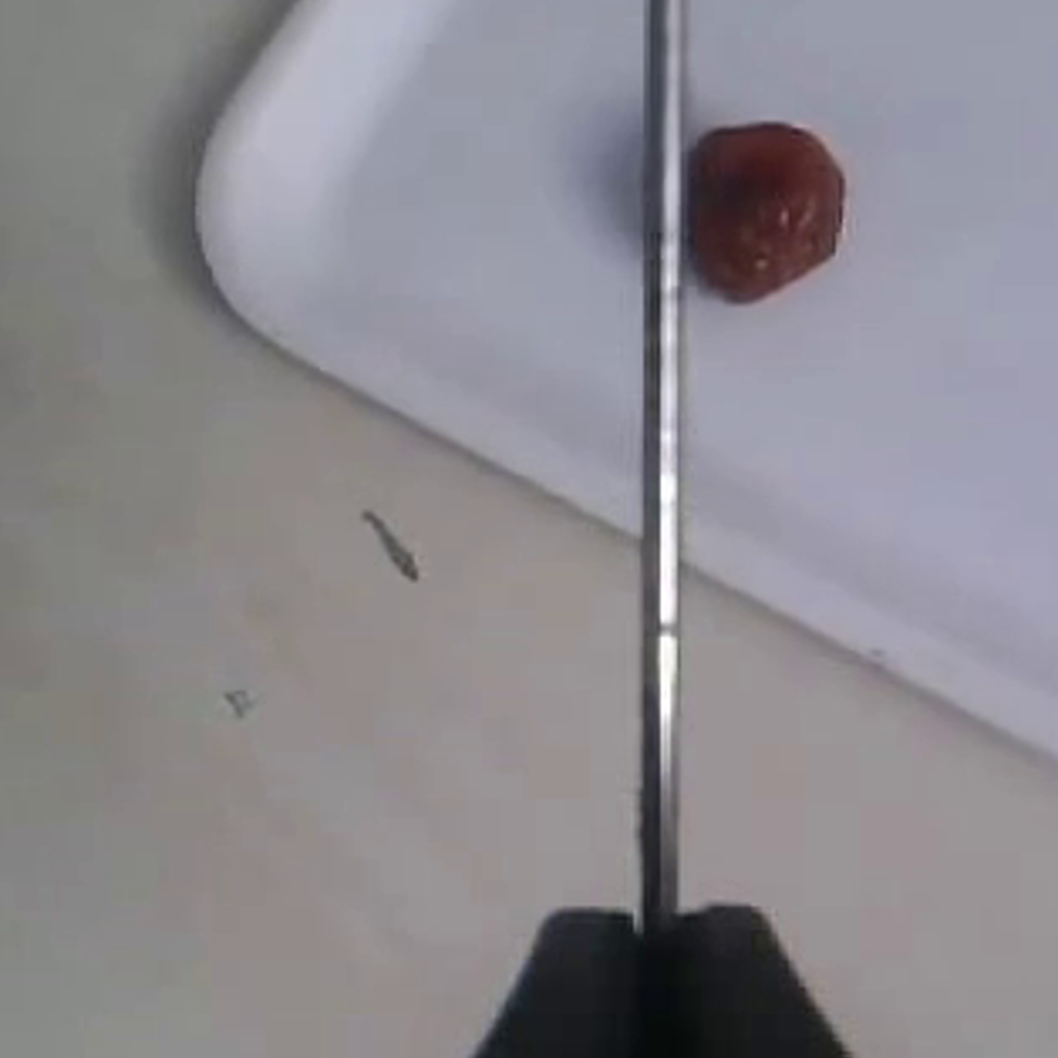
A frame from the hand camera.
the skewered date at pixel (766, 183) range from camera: 23 centimetres
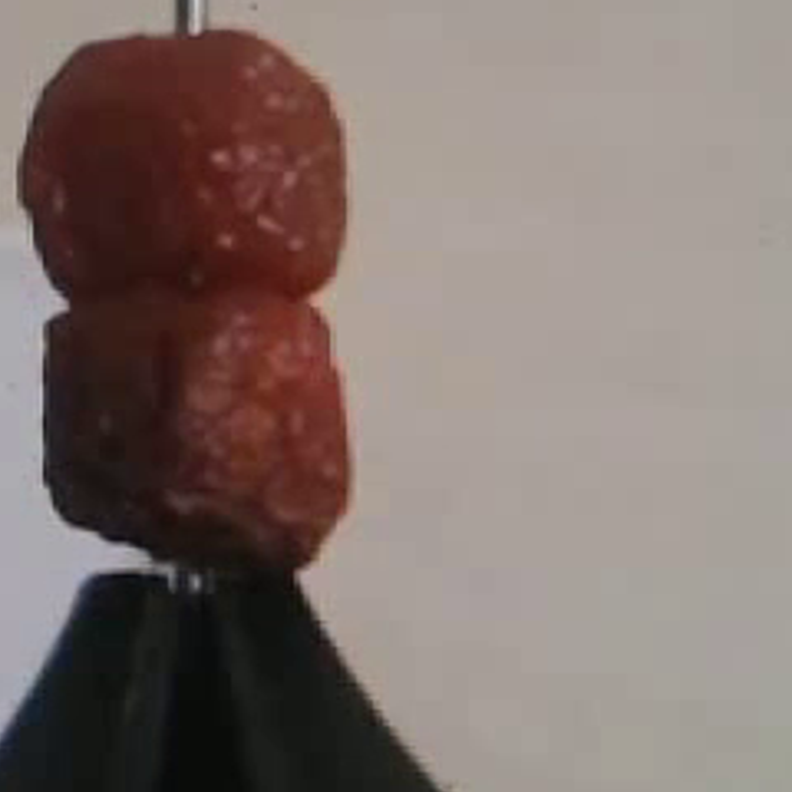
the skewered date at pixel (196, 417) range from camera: 10 centimetres
